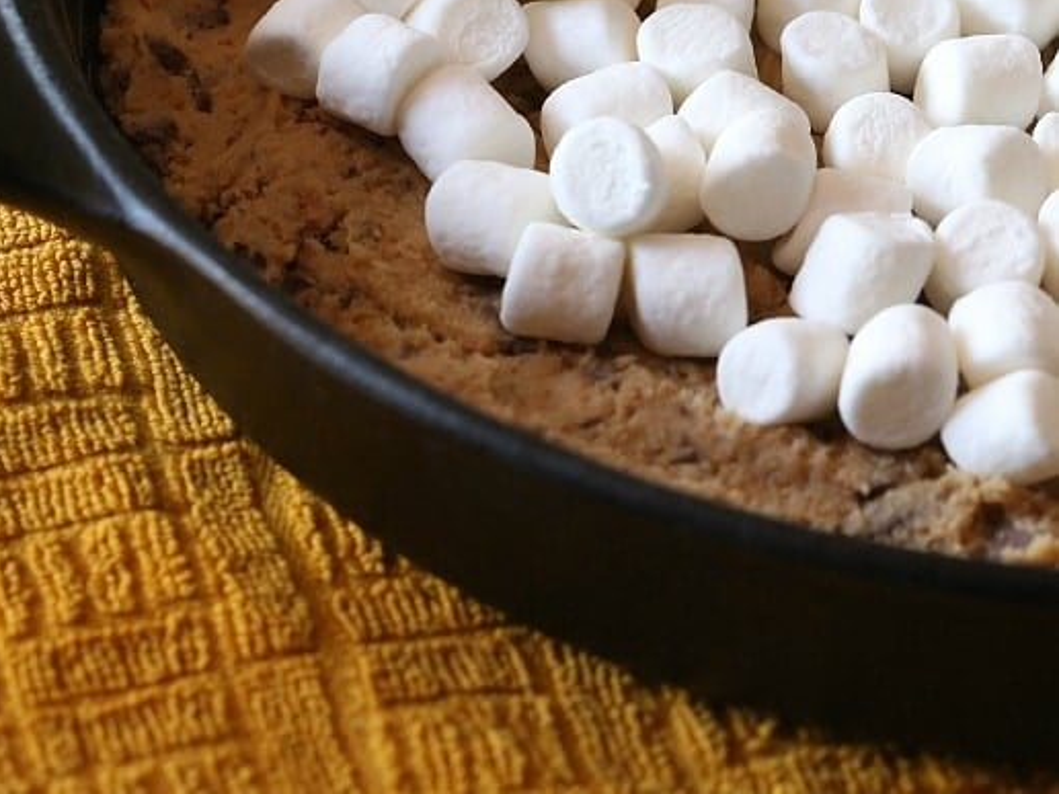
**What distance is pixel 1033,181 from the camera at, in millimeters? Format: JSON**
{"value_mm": 361}

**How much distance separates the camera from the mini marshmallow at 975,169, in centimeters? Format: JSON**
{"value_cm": 35.8}

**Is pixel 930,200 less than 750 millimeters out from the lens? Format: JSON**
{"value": true}

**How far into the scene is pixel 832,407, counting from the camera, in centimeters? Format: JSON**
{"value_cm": 34.5}

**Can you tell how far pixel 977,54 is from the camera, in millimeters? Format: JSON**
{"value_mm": 370}

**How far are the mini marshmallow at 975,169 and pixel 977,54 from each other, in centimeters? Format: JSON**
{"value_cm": 1.7}

